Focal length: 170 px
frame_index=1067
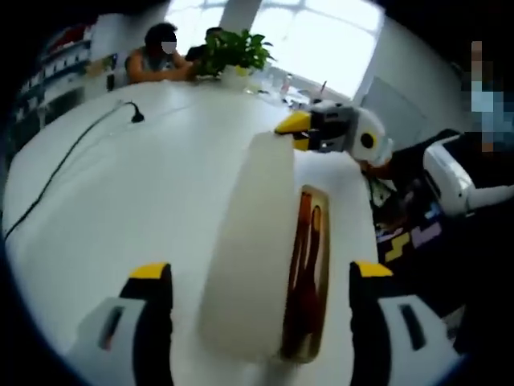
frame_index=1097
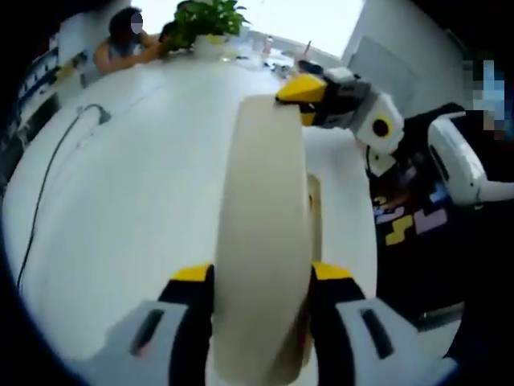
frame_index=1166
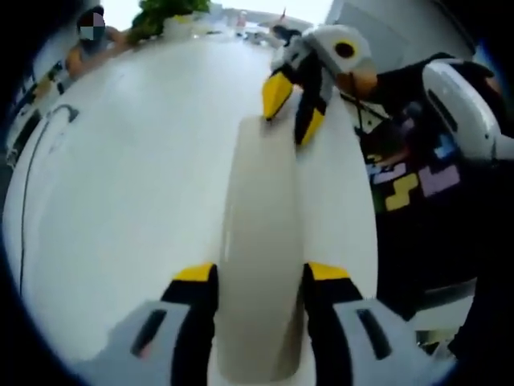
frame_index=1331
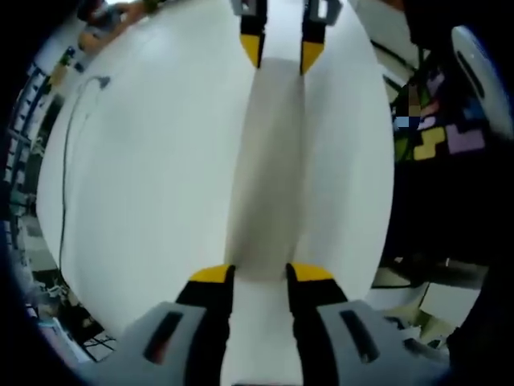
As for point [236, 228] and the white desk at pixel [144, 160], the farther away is the white desk at pixel [144, 160].
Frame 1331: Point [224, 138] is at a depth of seventeen centimetres.
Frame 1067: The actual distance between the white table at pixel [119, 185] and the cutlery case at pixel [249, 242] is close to twenty-two centimetres.
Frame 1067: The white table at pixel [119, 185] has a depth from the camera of nineteen centimetres.
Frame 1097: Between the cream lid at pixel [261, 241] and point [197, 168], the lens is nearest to the cream lid at pixel [261, 241].
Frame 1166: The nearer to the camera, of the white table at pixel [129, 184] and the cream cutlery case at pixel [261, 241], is the cream cutlery case.
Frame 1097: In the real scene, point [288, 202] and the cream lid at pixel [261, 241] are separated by three centimetres, point to point.
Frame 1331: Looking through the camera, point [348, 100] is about seventeen centimetres away.
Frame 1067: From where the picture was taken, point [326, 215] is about twenty-four centimetres away.
